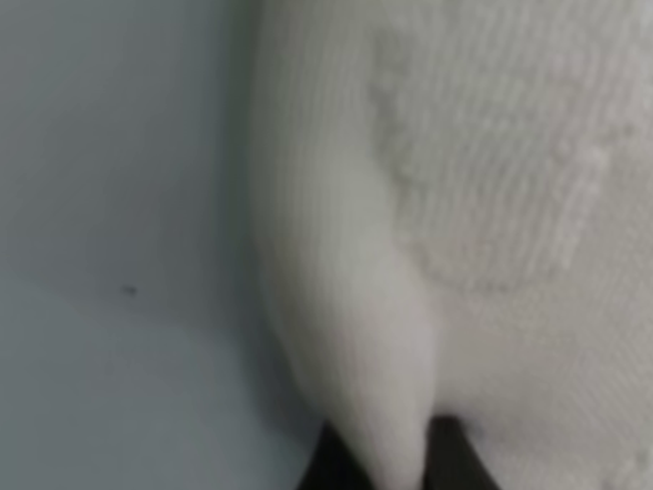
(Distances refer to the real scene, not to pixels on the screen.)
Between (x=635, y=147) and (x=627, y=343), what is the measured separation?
24mm

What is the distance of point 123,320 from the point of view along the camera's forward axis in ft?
0.397

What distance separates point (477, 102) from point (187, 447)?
67 millimetres

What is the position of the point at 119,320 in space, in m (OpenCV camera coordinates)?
(-0.028, 0.010, 0.121)

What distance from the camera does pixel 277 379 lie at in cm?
12.1

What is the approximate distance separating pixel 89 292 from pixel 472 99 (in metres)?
0.058

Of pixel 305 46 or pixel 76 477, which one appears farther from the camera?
pixel 76 477

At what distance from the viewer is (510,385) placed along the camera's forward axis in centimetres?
10.6

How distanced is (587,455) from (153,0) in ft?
0.249

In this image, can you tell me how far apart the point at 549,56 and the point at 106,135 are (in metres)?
0.055

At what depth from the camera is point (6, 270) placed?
0.120m

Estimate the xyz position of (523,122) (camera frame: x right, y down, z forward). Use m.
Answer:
(0.022, -0.014, 0.096)

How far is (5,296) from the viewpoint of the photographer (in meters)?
0.121

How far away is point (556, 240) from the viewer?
100mm

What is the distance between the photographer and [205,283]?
0.384 feet

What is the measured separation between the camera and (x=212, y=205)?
0.112 metres

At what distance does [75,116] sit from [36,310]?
1.14 inches

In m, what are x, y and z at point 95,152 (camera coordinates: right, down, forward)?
(-0.029, -0.012, 0.111)

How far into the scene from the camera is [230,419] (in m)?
0.125
